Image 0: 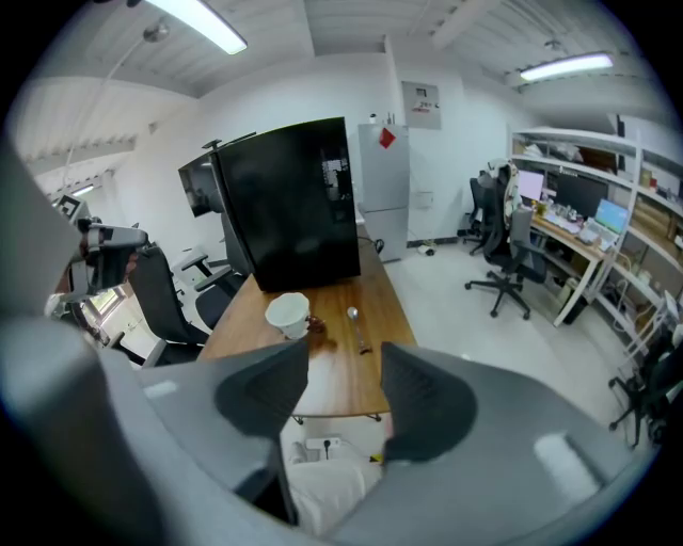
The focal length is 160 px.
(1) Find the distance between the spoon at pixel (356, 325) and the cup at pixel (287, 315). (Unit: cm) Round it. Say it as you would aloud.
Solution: Eighteen centimetres
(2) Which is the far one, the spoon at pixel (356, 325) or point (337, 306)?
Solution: Point (337, 306)
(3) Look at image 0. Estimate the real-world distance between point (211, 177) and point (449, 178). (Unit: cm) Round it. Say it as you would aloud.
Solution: Two hundred ninety-two centimetres
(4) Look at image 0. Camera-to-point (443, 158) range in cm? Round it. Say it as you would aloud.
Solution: One hundred fifty-five centimetres
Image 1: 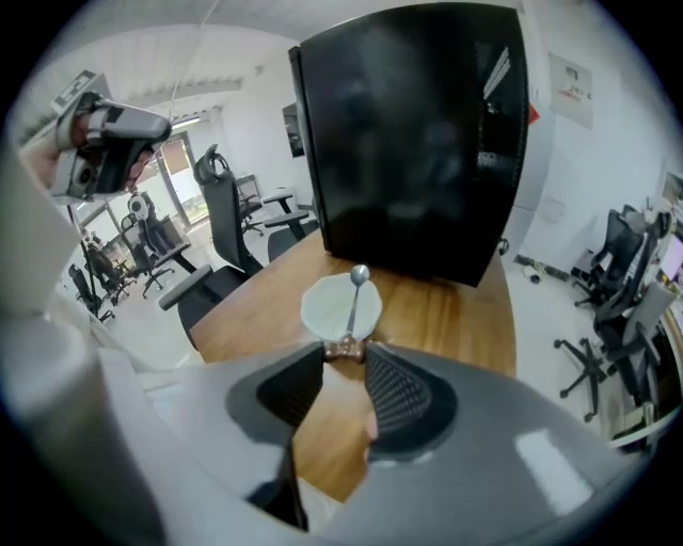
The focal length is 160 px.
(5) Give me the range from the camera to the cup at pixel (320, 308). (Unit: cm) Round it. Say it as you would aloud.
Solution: Twenty-three centimetres
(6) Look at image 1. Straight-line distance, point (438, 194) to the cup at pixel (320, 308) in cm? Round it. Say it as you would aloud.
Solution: Twenty-five centimetres
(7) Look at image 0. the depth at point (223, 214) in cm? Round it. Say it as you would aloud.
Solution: One hundred three centimetres
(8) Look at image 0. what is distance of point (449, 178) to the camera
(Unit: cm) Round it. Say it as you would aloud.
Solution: One hundred sixty-eight centimetres
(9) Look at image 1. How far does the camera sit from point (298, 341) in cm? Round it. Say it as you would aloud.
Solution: Twenty-five centimetres
